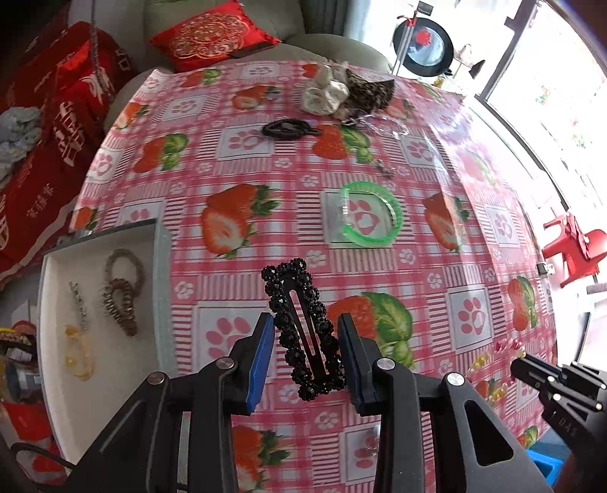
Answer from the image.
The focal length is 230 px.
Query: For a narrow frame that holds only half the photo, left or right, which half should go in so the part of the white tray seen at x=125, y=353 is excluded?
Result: Right
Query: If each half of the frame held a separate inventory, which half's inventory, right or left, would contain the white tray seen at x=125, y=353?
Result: Left
